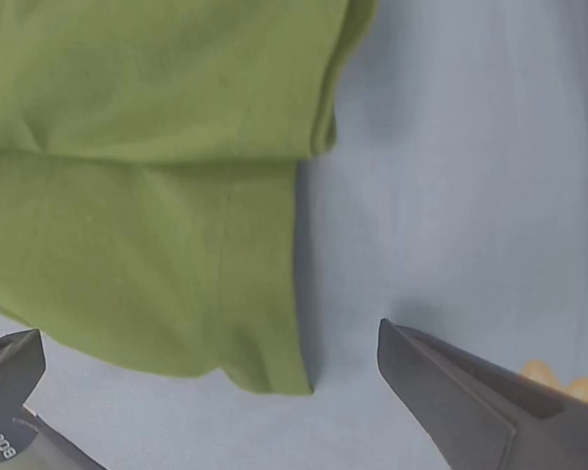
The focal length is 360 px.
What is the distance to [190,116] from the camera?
0.356 ft

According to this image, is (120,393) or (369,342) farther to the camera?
(120,393)

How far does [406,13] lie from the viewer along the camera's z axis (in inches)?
3.71

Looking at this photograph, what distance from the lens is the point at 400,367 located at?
0.094 metres

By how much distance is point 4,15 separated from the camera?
0.136 meters

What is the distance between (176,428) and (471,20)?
0.192 metres

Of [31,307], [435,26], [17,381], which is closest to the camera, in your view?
[17,381]

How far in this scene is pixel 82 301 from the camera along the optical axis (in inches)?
5.26

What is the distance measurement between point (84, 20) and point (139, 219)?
0.283 ft

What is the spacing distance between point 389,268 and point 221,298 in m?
0.050

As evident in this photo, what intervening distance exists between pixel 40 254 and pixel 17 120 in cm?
7.0

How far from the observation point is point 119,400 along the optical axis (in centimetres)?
17.3

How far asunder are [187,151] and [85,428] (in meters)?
0.197

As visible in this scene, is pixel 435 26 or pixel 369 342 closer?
pixel 435 26

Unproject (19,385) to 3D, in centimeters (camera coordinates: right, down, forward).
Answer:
(-6.3, 4.1, 7.1)

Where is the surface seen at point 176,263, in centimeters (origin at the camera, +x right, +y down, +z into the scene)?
(-4.0, 1.1, 12.1)

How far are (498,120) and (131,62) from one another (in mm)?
122

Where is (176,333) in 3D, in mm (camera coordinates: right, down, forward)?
(-39, 35, 120)

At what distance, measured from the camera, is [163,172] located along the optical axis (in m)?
0.121

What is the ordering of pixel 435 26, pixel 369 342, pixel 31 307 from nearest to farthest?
1. pixel 435 26
2. pixel 369 342
3. pixel 31 307

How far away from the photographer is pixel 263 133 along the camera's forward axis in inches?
3.82

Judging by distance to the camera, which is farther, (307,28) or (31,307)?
(31,307)

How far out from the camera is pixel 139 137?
0.119 meters
